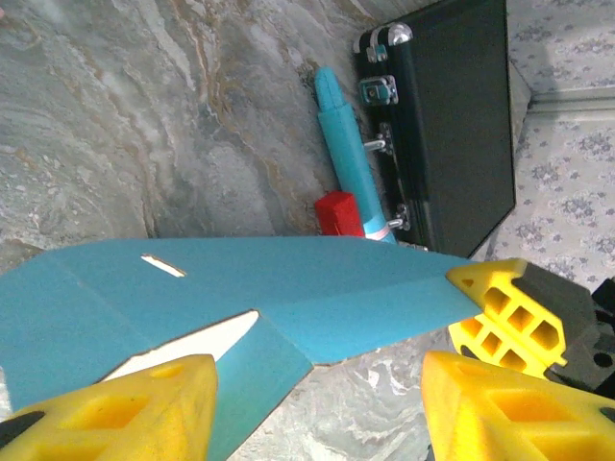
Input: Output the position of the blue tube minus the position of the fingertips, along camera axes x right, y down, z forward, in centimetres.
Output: (2.1, -14.1, 25.2)
